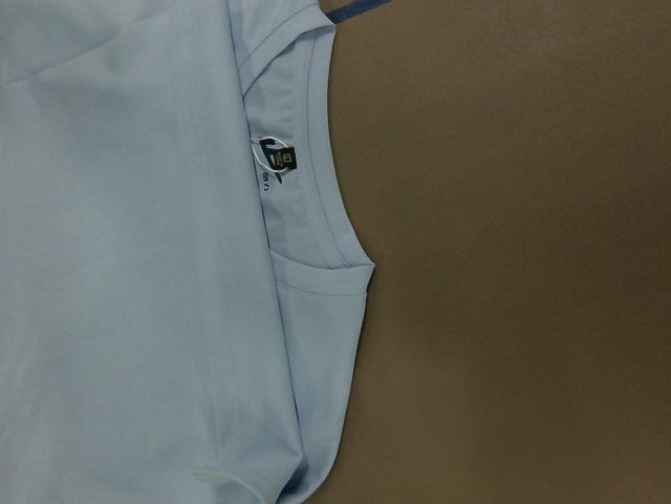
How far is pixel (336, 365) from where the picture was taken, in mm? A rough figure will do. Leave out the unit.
301
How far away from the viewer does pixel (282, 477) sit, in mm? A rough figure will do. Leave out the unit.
306
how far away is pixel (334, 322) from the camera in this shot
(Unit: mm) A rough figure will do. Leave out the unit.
303
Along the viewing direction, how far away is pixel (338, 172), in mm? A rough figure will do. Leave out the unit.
313
